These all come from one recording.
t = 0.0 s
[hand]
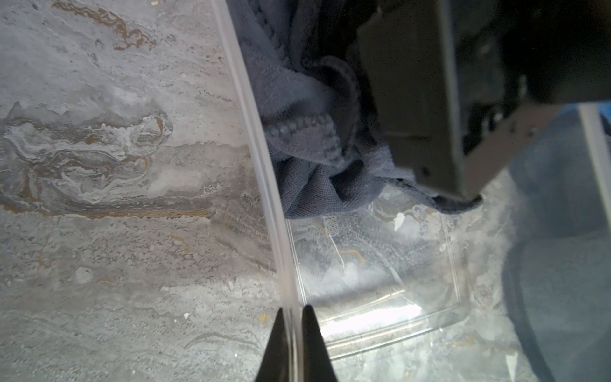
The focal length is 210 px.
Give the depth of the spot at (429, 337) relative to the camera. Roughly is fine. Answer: 15 centimeters.
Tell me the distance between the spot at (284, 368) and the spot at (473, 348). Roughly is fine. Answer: Roughly 17 centimeters in a straight line.
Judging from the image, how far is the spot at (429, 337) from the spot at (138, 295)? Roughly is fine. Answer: Looks like 20 centimeters.
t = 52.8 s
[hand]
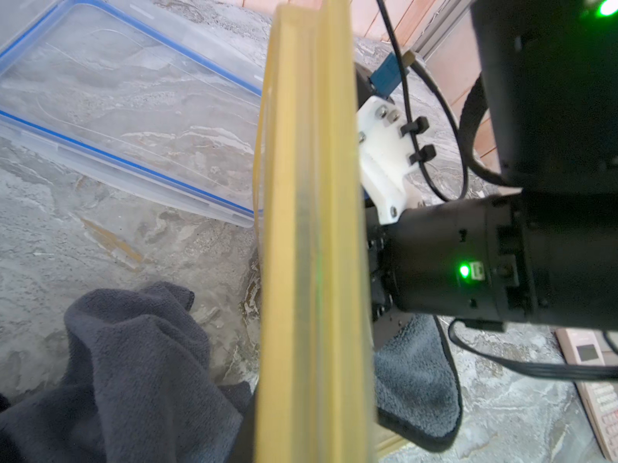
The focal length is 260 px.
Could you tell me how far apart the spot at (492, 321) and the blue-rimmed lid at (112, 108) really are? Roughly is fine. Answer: About 29 centimeters apart.
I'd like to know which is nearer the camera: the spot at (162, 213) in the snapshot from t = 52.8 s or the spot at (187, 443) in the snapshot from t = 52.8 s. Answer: The spot at (187, 443) in the snapshot from t = 52.8 s sits closer.
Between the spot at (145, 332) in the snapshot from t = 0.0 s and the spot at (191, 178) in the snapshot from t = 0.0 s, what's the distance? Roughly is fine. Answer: Best guess: 10 centimeters.
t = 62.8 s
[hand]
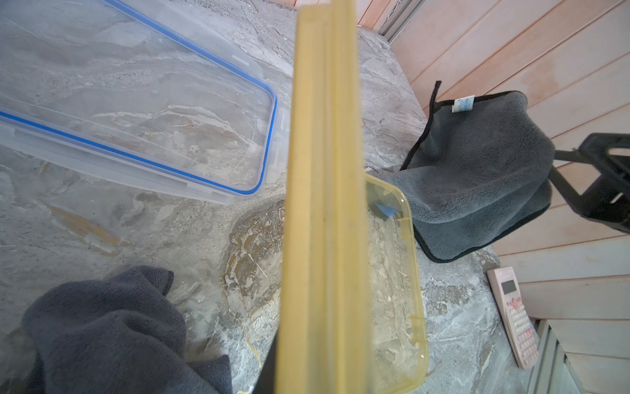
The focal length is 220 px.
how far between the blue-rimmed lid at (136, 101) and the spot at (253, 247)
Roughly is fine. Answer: 16 centimeters or so.
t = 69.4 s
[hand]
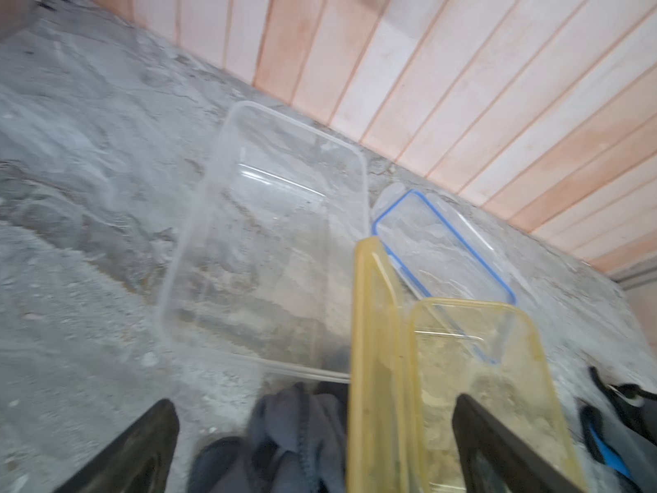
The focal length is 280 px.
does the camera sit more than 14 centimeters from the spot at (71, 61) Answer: yes
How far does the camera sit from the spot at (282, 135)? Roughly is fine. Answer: It's 39 centimeters away.
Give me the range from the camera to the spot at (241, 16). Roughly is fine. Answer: Somewhere near 37 centimeters.
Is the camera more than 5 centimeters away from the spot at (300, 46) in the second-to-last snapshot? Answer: yes
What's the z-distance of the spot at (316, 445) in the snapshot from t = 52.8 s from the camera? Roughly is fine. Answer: Approximately 5 centimeters.
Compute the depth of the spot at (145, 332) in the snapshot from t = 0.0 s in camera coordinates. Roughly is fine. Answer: 14 centimeters, roughly.
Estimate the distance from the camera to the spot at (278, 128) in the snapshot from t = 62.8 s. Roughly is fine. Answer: 27 centimeters.
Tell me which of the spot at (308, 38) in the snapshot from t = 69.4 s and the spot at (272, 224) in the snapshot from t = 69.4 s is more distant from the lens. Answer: the spot at (308, 38) in the snapshot from t = 69.4 s
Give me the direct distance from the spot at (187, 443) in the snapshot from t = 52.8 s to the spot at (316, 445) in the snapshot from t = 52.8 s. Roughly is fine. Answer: Approximately 10 centimeters.
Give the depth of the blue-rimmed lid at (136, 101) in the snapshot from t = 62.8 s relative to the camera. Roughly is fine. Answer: It's roughly 20 centimeters from the lens.
